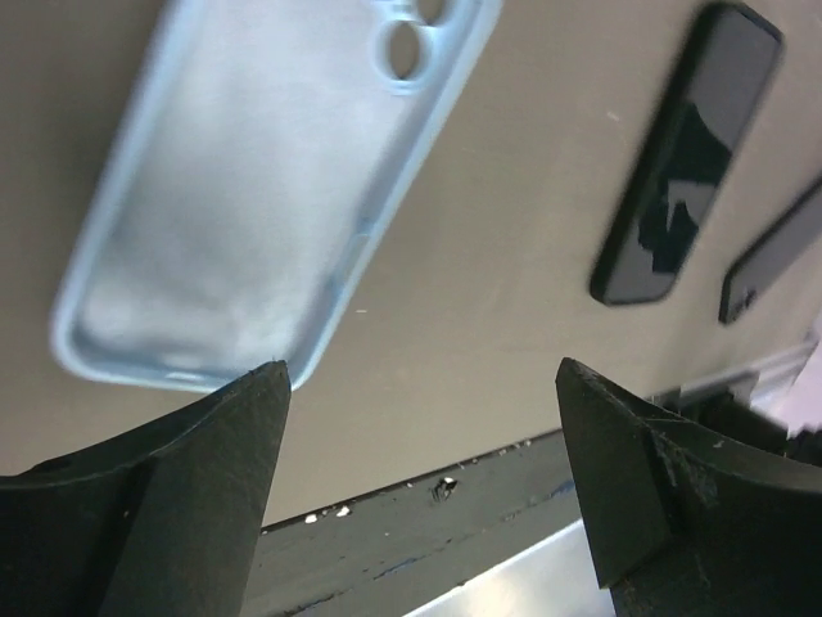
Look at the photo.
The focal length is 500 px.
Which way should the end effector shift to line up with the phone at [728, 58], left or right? Right, judging by the image.
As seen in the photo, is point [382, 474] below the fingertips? Yes.
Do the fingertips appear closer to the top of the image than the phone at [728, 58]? No.
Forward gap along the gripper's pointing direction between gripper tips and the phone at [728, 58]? Close to 6.2 inches.
